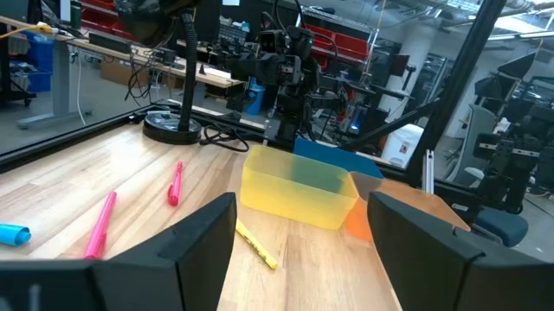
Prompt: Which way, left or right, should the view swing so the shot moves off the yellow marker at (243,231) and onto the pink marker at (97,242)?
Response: Left.

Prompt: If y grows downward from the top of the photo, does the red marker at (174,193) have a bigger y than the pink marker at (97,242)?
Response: No.

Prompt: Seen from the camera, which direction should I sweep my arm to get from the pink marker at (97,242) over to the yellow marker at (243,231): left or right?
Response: Right.

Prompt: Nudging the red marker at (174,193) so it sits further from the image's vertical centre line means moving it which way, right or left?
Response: Left.

